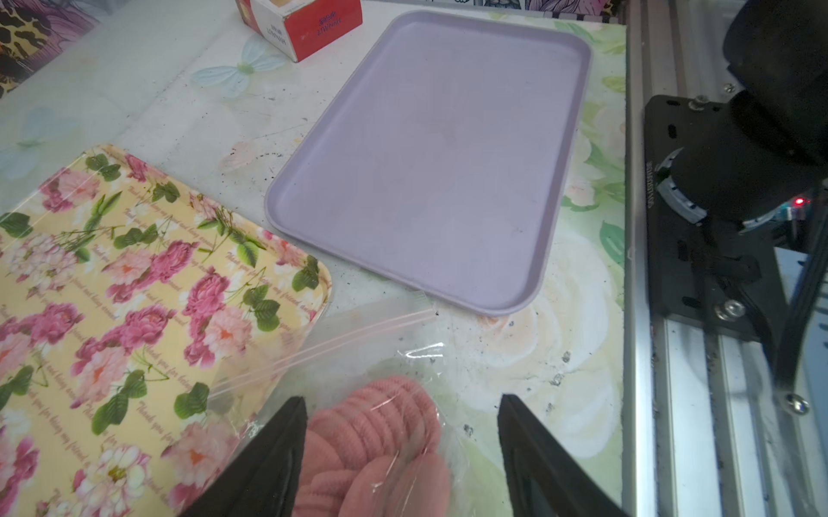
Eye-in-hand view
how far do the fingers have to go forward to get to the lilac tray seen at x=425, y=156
205 mm
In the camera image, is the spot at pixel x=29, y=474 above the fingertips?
Nope
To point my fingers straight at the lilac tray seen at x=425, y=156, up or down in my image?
Up
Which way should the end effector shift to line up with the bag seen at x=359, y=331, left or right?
Left
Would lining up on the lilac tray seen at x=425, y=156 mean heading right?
Yep
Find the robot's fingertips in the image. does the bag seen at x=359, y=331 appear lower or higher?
Higher
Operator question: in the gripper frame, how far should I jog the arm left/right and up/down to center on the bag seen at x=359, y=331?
32 mm to the left, 47 mm down
